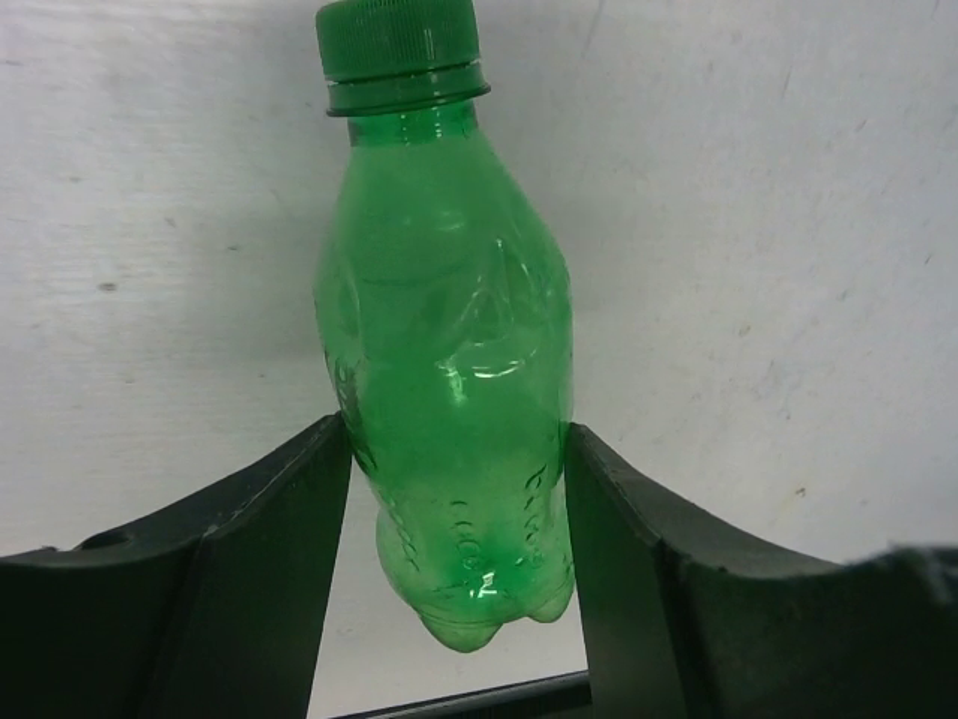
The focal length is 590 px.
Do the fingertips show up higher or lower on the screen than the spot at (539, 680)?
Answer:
Higher.
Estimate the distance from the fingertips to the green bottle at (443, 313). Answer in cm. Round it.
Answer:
4 cm.
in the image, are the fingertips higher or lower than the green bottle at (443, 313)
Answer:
Lower.
